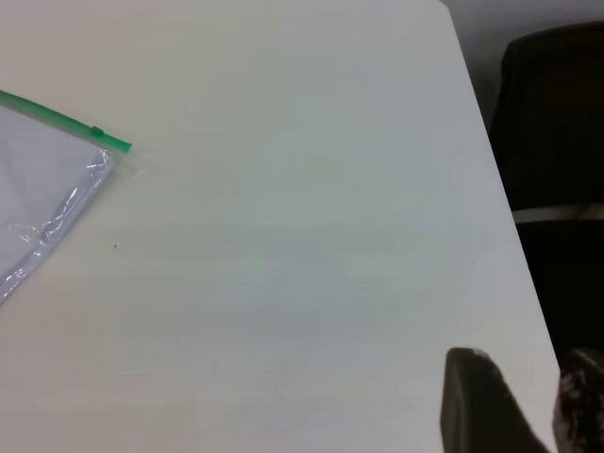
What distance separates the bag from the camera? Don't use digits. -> Five hundred forty-two millimetres
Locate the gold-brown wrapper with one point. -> No gold-brown wrapper in view
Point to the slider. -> column 96, row 130
